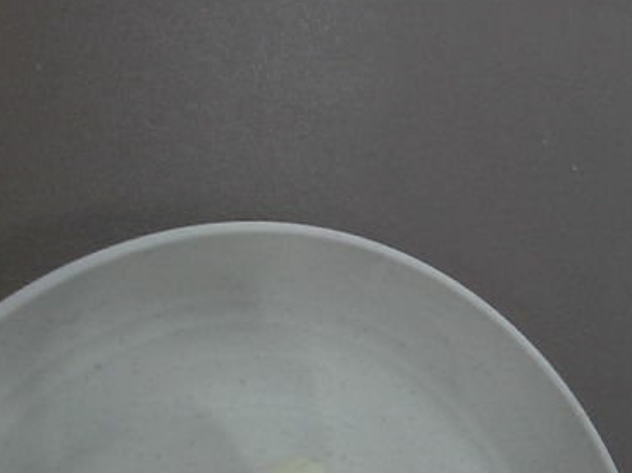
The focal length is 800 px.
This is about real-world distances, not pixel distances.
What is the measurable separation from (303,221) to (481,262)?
0.06 m

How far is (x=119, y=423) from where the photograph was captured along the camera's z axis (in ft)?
0.61

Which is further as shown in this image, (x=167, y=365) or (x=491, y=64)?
(x=491, y=64)

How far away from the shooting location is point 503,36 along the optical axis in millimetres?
289

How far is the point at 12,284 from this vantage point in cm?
19.1

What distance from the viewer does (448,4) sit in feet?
0.93

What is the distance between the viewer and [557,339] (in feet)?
0.83

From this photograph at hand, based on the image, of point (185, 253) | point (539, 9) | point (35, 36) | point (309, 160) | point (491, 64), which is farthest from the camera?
point (539, 9)

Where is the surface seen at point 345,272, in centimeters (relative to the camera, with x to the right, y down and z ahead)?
(0.7, 0.9, 20.2)

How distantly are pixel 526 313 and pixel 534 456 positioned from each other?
0.174 feet

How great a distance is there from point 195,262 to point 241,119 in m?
0.06

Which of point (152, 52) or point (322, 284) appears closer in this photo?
point (322, 284)

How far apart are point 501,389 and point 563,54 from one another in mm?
147

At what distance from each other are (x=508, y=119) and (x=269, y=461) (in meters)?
0.15

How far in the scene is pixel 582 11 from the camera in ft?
1.03

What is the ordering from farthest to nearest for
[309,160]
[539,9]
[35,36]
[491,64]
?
1. [539,9]
2. [491,64]
3. [309,160]
4. [35,36]

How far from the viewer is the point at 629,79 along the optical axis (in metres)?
0.31

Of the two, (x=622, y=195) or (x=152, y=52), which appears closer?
(x=152, y=52)

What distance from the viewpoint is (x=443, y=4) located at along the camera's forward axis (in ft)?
0.92

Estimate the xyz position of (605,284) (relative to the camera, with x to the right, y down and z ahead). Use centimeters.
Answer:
(10.0, 1.7, 27.0)

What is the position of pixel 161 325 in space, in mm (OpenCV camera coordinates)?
(-36, 21, 190)

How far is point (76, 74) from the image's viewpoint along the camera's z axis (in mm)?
215

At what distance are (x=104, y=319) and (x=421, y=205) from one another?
10.9cm
